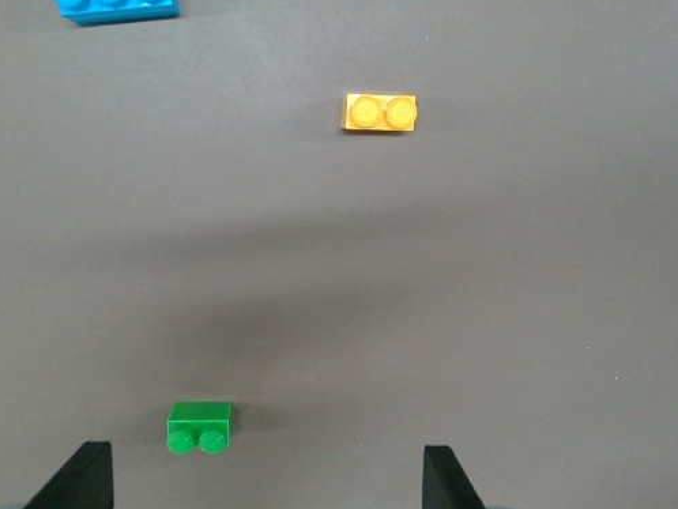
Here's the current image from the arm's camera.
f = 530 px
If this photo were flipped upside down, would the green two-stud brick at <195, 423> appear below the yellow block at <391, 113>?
no

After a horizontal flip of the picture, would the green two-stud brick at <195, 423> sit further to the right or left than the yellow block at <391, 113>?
right

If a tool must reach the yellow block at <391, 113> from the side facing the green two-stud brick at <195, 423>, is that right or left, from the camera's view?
left

